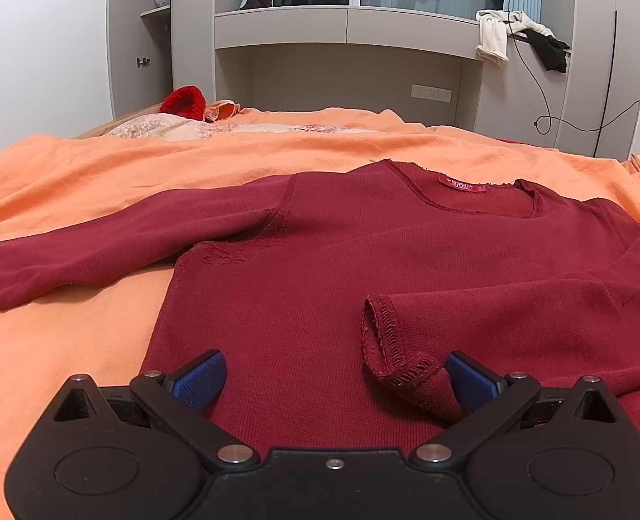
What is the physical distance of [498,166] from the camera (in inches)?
16.20

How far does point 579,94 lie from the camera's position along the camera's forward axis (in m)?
1.195

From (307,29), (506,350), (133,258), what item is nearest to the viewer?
(506,350)

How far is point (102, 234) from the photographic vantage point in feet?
0.829

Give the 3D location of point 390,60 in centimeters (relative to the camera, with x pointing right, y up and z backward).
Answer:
(41.1, 121.8, -178.8)

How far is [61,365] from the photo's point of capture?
0.437ft

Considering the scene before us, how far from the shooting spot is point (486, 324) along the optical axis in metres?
0.157

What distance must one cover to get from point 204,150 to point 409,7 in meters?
2.248

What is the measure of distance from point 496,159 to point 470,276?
341 mm

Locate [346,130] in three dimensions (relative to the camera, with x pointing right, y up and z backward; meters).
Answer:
(0.053, 0.271, -0.674)

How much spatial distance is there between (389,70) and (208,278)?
2.060 metres

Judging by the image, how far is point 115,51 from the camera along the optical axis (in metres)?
1.347

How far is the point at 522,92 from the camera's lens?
1.288 meters

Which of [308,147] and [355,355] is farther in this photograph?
[308,147]

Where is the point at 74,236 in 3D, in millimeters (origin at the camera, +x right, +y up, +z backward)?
(-226, 25, -254)

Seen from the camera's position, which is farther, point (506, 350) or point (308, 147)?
point (308, 147)

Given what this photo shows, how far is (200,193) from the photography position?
297mm

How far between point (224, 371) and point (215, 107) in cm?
118.0

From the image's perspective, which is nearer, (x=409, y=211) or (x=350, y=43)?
(x=409, y=211)

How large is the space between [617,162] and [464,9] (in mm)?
2135

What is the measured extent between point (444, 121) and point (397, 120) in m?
1.124

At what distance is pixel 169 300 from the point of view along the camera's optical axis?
7.07 inches

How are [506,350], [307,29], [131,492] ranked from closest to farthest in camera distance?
[131,492] < [506,350] < [307,29]
